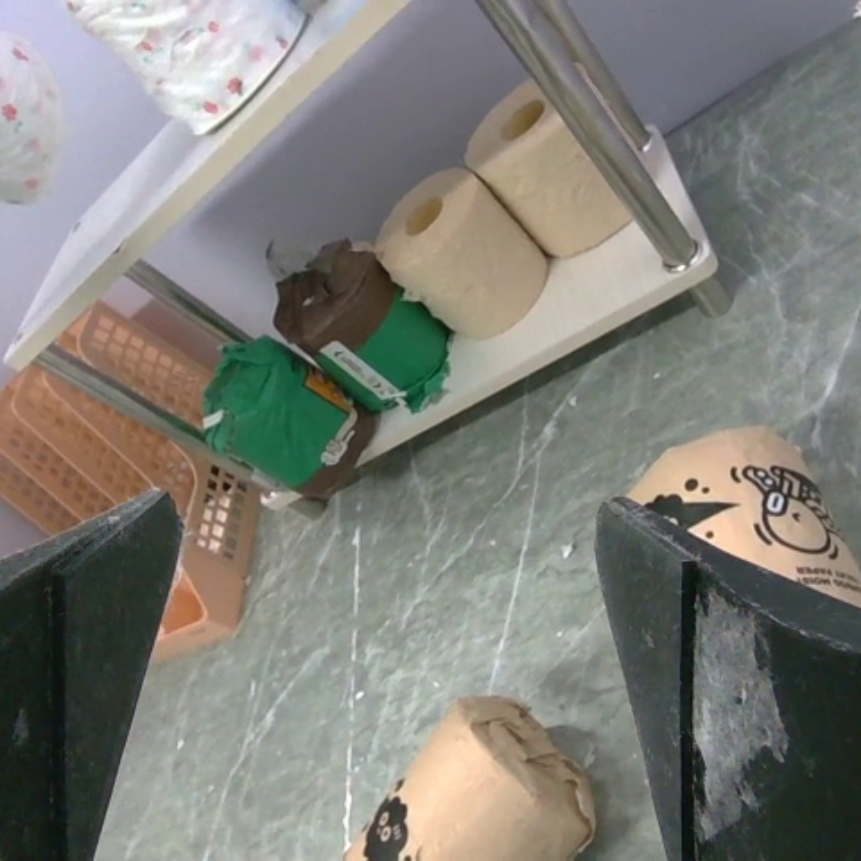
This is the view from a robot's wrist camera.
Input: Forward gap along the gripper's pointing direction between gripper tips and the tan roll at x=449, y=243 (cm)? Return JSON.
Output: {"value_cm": 38.5}
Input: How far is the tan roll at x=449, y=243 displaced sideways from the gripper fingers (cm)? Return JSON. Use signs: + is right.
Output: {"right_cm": 3.0}
